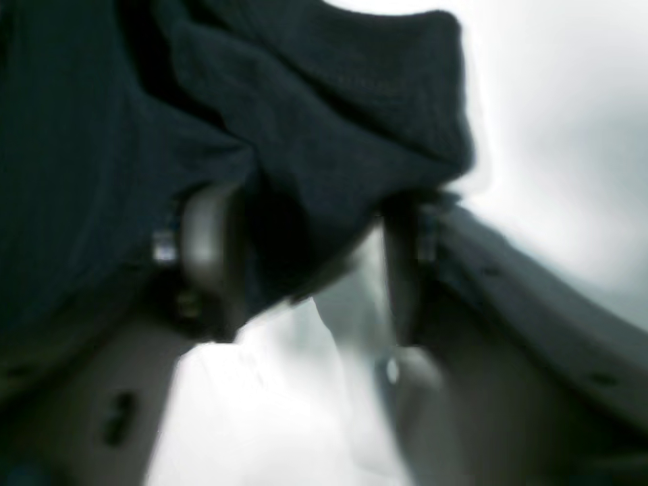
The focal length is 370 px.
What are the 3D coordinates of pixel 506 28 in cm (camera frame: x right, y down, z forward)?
(4.9, -5.8, 10.1)

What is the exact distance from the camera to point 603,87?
0.300 feet

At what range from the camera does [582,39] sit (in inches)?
3.65

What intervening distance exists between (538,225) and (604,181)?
0.69 inches

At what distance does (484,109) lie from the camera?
4.12 inches

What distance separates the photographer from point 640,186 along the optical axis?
90mm

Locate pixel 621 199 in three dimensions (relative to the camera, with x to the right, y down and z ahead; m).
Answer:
(0.072, -0.011, 0.092)

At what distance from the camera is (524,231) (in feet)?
0.341

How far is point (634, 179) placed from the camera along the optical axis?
0.296 feet

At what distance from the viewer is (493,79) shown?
0.104 meters

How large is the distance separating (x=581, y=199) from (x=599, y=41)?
0.038 m

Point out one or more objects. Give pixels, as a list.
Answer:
- T-shirt [316, 121]

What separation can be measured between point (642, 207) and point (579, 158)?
0.018 m

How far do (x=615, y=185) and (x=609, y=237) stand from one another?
13 mm

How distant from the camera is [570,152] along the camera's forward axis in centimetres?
9.7
